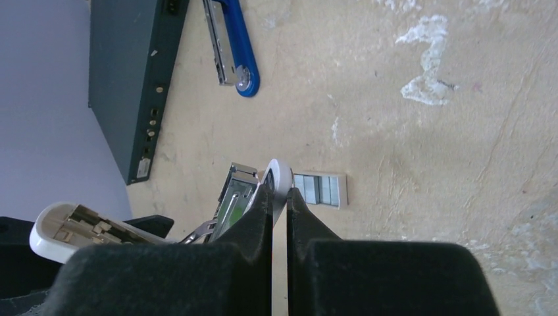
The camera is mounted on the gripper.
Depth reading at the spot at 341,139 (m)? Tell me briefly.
Approximately 0.252 m.
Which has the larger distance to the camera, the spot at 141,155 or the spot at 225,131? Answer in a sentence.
The spot at 141,155 is more distant.
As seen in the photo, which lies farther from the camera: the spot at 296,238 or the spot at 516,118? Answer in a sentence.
I'd go with the spot at 516,118.
